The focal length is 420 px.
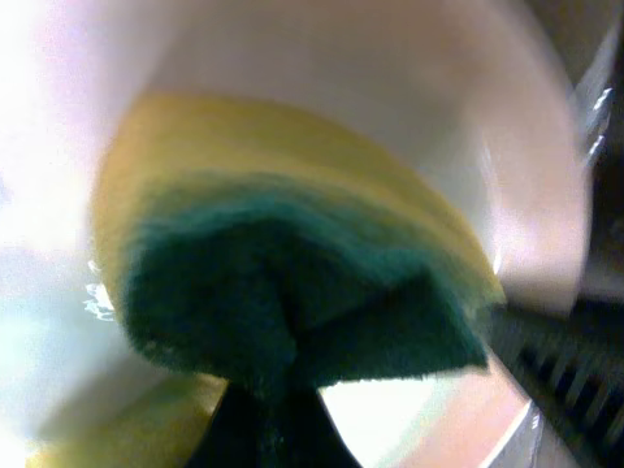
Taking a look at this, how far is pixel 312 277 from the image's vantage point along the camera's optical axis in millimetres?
98

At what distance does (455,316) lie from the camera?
11.8 centimetres

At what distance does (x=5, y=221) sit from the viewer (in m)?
0.072

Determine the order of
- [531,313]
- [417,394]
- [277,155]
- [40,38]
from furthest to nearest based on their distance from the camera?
[417,394], [531,313], [277,155], [40,38]

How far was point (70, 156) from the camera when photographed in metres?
0.072

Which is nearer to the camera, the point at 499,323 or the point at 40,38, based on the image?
the point at 40,38

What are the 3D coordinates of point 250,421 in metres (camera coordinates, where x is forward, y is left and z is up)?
(0.066, 0.010, -0.030)

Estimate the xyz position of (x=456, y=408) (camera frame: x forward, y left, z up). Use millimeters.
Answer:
(162, -54, -66)

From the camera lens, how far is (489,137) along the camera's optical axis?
0.111 m

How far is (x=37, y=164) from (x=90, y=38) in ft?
0.078

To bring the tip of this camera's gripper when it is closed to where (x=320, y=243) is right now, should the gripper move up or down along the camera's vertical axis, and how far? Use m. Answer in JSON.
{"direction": "up", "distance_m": 0.032}

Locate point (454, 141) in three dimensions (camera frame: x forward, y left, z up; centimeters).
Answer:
(10.6, -3.4, 2.3)

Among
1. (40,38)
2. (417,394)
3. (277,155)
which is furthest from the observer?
(417,394)

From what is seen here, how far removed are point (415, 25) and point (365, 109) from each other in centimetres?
1.9

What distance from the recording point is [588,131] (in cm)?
12.1

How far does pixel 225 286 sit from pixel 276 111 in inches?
1.53

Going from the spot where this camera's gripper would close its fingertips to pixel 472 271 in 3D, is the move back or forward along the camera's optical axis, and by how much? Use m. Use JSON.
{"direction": "forward", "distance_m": 0.030}

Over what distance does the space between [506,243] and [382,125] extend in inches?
2.52

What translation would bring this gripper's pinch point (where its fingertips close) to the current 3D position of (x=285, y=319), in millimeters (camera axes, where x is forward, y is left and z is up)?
(4, -3, 14)

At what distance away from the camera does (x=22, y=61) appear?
0.064 meters

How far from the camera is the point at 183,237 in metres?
0.085

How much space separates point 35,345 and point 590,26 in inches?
5.77

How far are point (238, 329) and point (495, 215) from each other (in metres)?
0.082

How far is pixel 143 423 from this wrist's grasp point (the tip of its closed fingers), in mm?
33

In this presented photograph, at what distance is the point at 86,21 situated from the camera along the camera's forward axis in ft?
0.215

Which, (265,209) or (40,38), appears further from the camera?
(265,209)

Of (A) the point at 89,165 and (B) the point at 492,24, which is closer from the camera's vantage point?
(A) the point at 89,165
